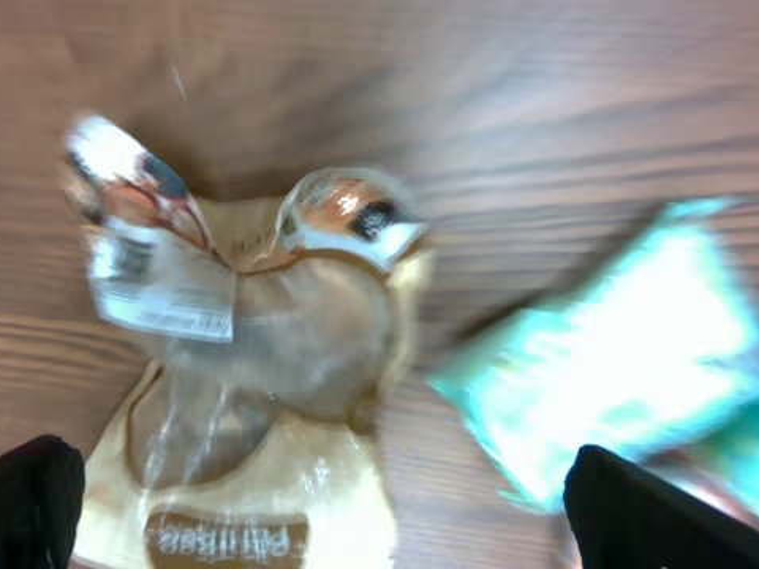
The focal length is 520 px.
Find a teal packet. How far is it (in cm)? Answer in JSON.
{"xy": [619, 369], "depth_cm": 19.8}
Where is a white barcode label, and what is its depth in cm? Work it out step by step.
Position in the image: (162, 283)
Edges: (91, 268), (232, 296)
Span in pixels = √((232 - 91)² + (296 - 268)²) = 144 px
Real span ≈ 5.0 cm
Depth = focal length × real span / span in pixels = 520 × 5.0 / 144 = 18.1 cm
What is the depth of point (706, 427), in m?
0.20
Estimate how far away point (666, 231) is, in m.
0.19
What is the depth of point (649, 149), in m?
0.20
